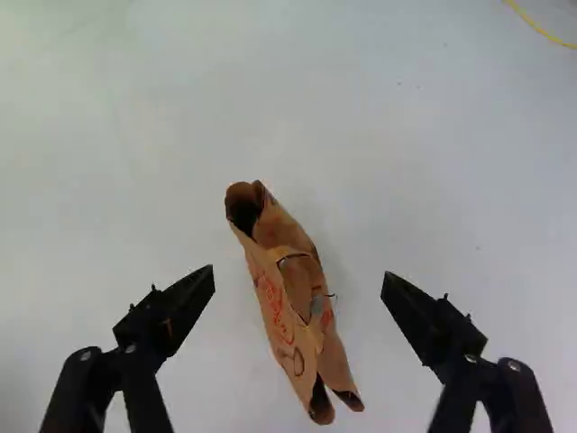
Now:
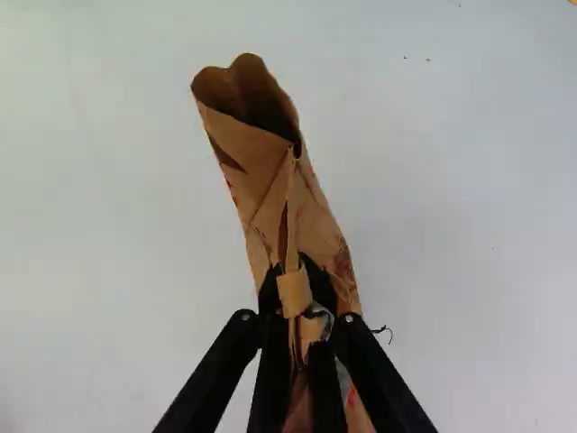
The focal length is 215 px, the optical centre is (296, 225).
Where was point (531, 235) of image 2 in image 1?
[511, 236]
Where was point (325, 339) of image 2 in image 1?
on the gripper
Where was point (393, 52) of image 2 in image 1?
[388, 80]
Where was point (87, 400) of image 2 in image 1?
hidden
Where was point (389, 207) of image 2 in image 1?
[385, 209]
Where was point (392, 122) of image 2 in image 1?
[387, 137]
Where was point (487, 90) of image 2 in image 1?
[469, 112]
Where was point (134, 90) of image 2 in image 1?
[168, 105]
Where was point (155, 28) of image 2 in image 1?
[187, 54]
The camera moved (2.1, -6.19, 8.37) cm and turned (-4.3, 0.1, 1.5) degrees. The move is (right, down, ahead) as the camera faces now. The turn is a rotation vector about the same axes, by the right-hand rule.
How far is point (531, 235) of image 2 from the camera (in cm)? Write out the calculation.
Match in image 1: (511, 236)
Lens distortion: too large to triangulate
Estimated depth ≈ 58.9 cm
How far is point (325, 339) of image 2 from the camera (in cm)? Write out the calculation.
Match in image 1: it moves with the camera, so can't triangulate
Estimated depth ≈ 11.2 cm
